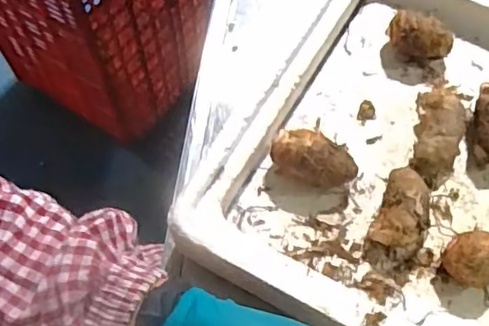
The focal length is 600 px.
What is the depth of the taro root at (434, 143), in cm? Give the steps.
Opposite edges: (444, 84), (431, 190)
Actual span ≈ 7.4 cm
Apparent span = √((444 - 431)² + (190 - 84)²) = 107 px
Distance = focal length · actual span / apparent span = 600 · 7.4 / 107 = 41.5 cm
